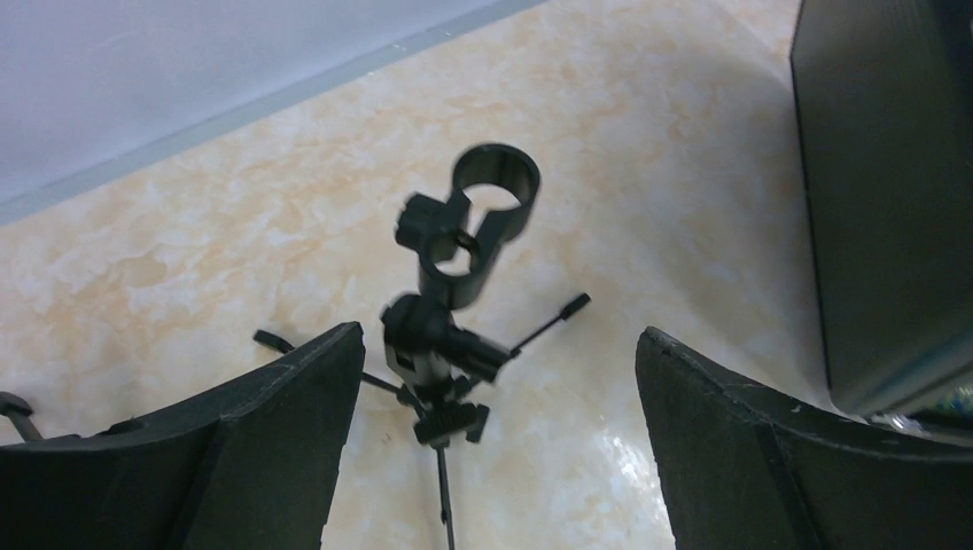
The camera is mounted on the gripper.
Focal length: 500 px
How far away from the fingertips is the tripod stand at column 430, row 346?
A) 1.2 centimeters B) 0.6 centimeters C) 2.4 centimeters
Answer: C) 2.4 centimeters
